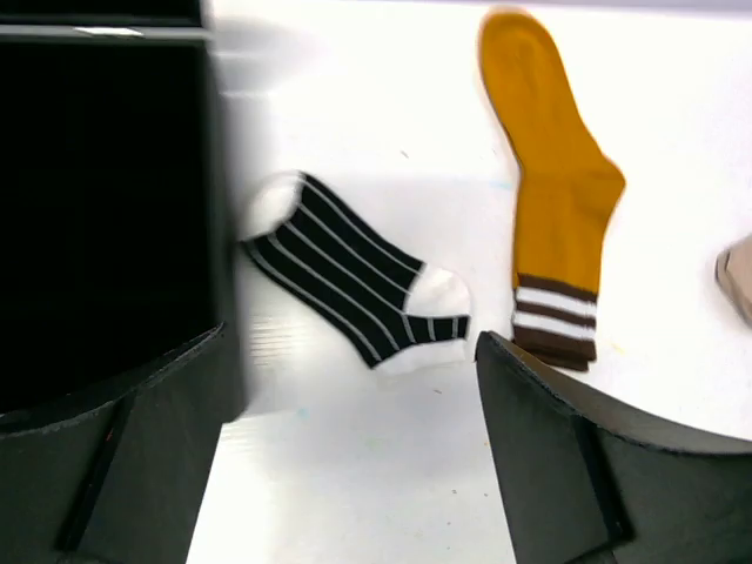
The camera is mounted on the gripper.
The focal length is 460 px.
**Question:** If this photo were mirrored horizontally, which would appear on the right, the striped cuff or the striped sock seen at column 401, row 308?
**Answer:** the striped sock

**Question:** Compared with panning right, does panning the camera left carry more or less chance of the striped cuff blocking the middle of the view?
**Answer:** less

